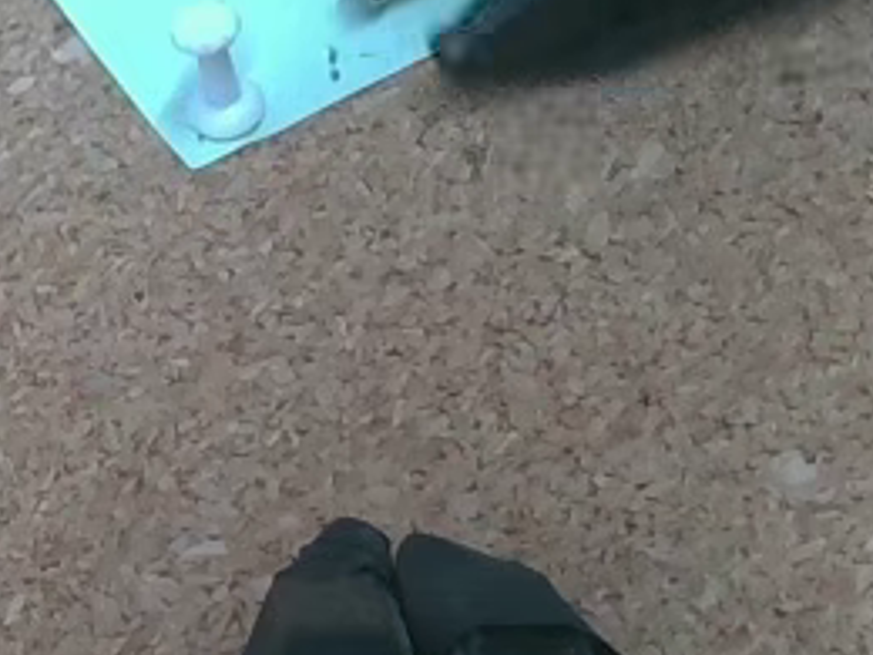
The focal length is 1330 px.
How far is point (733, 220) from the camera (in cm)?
12.3
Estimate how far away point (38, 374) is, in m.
0.119
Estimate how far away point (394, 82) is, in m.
0.136
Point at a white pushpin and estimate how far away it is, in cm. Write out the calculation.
Location: (230, 102)
Edges: (205, 1), (232, 140)
Span in the image = √((232 − 205)² + (140 − 1)²) = 142 px
Physical span ≈ 1.4 cm
Depth = focal length × physical span / span in the image = 1330 × 1.4 / 142 = 13.1 cm
